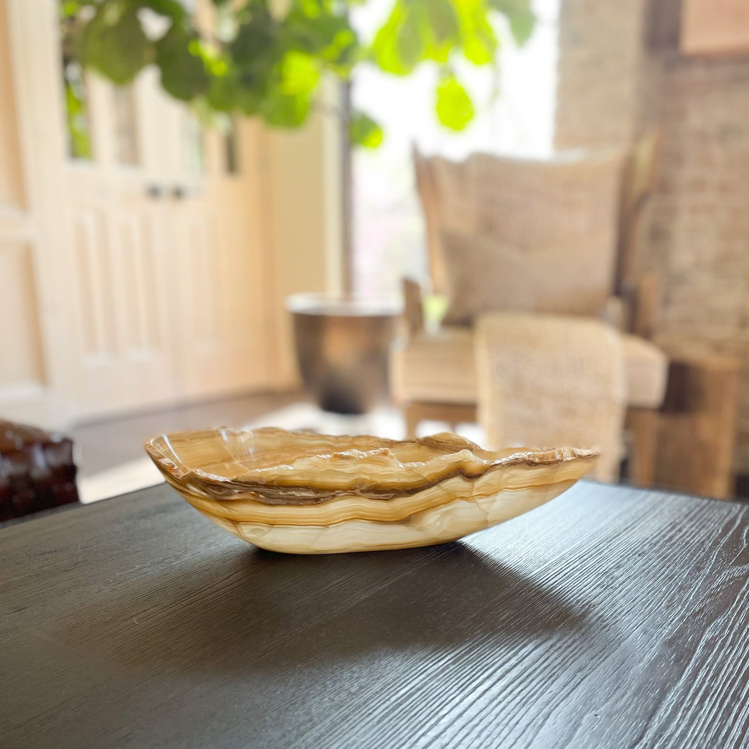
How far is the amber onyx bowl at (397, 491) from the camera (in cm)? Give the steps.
Endpoints: (144, 446), (596, 460)
True size ≈ 39.0 cm
Apparent size = √((596 − 144)² + (460 − 446)²) = 452 px
Focal length ≈ 670 px
Distance = focal length × true size / apparent size = 670 × 39.0 / 452 = 57.8 cm
